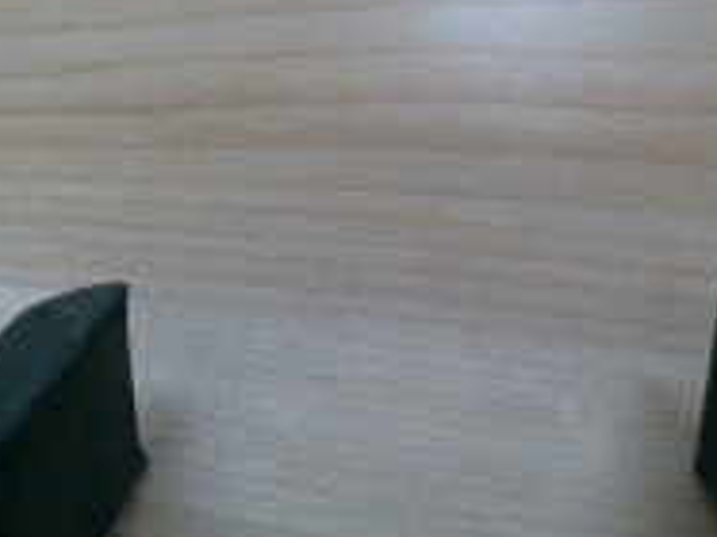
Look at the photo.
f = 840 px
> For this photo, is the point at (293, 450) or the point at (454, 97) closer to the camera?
Pretty sure it's the point at (293, 450).
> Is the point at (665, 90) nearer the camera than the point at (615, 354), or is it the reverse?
The closer one is the point at (615, 354).
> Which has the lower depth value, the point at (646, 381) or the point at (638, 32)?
I'd say the point at (646, 381).
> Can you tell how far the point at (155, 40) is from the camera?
14cm.
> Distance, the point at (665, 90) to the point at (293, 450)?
roughly 9cm
